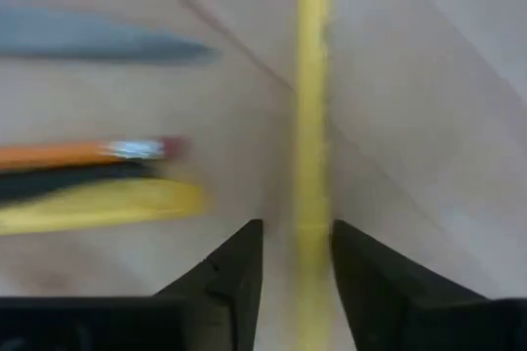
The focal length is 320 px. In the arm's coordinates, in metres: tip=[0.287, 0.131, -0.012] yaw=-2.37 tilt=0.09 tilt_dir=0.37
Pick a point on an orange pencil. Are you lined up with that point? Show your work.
Orange pencil: pixel (102, 151)
Where the gripper would land: (298, 230)
Offset right in the picture ≈ -0.064 m
Offset up in the picture ≈ 0.027 m
Picture right, in the arm's axes = (cos(yaw), sin(yaw)) = (cos(-2.37), sin(-2.37)) = (-0.717, -0.697)
Picture up, in the arm's axes = (-sin(yaw), cos(yaw)) = (0.697, -0.717)
Move = offset right * picture right + offset up * picture up = -0.064 * (-0.717, -0.697) + 0.027 * (0.697, -0.717) = (0.065, 0.025) m
Target = tip + move = (0.287, 0.131) + (0.065, 0.025) = (0.352, 0.156) m
Distance to move = sqrt(0.065^2 + 0.025^2) = 0.070 m
Lined up (within 0.02 m)? 0.070 >= 0.02, so no
